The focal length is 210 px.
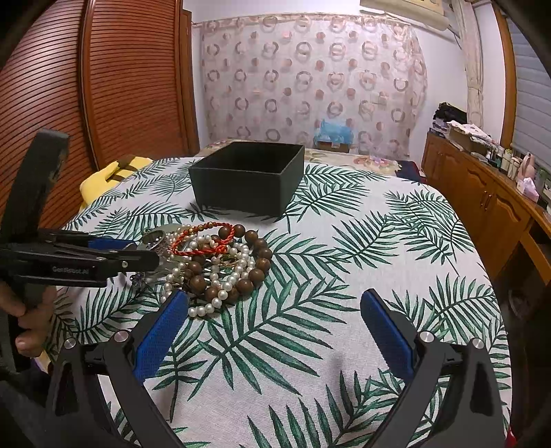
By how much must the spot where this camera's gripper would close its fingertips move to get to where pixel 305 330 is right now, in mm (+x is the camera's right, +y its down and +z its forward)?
(22, 36, 16)

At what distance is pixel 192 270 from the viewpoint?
0.169 meters

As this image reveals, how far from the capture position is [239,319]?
6.06 inches

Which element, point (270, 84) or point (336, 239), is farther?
point (270, 84)

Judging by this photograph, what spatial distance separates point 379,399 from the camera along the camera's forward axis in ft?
0.311

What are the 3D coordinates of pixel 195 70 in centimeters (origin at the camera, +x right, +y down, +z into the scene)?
(-86.5, -177.1, 169.1)

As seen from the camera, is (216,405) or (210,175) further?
(210,175)

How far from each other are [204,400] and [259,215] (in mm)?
210

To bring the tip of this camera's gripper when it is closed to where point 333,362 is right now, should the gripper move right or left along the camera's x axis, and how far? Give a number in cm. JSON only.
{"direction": "right", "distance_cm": 4.0}

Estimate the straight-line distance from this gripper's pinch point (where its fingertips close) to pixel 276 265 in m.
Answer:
0.069

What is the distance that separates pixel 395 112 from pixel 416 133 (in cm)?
33.0

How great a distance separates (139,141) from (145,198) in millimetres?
890

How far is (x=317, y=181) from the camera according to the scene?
336 millimetres

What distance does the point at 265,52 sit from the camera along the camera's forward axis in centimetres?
153.4

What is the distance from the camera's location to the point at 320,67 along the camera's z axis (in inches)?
60.45

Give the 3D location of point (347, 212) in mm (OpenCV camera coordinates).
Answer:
(95, -26, 265)

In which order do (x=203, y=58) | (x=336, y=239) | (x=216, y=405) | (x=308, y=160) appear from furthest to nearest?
(x=203, y=58) → (x=308, y=160) → (x=336, y=239) → (x=216, y=405)

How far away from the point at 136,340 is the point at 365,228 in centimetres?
24.5

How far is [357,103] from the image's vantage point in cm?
166.8

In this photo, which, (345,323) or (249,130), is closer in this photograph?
(345,323)

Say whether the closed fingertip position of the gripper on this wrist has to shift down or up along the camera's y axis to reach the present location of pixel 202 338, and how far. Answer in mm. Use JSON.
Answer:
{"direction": "down", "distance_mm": 43}

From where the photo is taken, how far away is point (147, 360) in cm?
6.1

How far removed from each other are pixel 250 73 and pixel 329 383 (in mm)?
2351

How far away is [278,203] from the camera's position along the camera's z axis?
245 mm

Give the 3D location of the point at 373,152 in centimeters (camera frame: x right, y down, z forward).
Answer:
(100.6, -81.4, 187.2)

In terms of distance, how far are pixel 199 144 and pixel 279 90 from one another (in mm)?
1099

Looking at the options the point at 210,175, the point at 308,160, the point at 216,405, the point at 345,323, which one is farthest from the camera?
the point at 308,160
